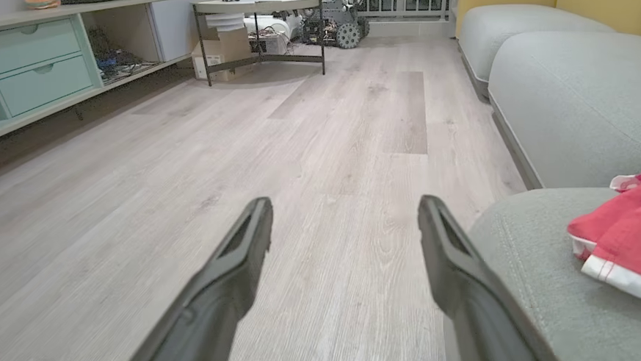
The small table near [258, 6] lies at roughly 2.05 m from the camera.
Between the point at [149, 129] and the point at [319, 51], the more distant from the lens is the point at [319, 51].
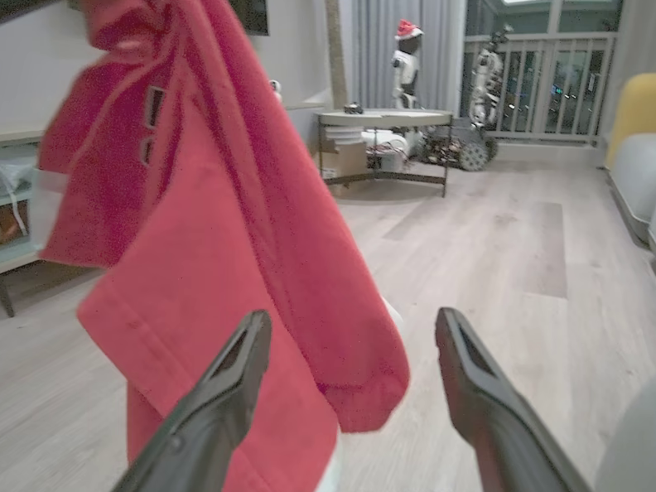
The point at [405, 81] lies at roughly 3.33 m from the camera.
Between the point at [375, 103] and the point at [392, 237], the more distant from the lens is the point at [375, 103].
